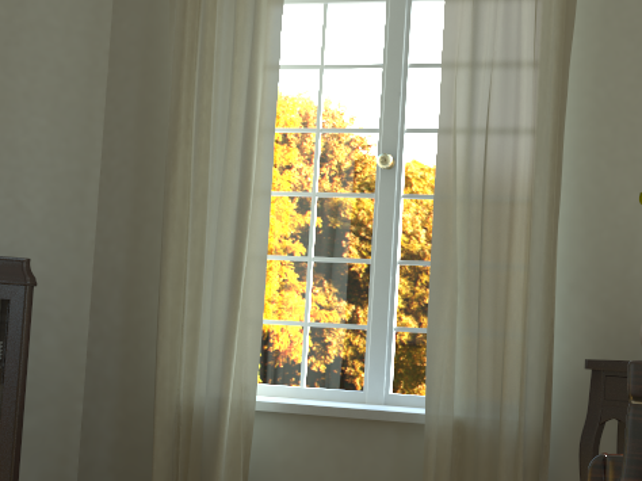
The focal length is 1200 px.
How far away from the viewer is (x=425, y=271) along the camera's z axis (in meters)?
5.18

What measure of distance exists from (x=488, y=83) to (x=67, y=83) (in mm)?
1909

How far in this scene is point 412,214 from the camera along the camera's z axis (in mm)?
5226

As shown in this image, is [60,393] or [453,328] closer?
[453,328]

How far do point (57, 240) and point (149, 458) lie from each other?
1031 millimetres

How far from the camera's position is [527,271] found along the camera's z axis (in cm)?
451

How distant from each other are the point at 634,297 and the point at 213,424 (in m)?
1.73

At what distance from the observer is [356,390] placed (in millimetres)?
5242

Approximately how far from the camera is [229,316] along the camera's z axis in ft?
15.9

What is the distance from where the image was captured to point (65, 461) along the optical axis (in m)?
5.31

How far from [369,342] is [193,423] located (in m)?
0.83

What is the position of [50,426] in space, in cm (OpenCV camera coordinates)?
(-117, 80, 529)

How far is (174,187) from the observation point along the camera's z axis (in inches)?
198

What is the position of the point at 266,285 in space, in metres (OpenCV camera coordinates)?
(-0.24, 0.20, 5.44)

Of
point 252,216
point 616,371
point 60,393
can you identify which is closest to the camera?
point 616,371

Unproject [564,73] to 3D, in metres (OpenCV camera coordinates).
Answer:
(0.93, -0.64, 4.55)

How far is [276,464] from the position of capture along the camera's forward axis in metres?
5.01

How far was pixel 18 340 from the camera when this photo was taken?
471cm

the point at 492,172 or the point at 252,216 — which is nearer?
the point at 492,172

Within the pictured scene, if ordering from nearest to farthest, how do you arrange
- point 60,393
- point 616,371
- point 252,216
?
point 616,371 → point 252,216 → point 60,393

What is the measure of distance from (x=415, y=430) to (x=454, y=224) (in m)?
0.85

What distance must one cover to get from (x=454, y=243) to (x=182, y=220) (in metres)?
1.18
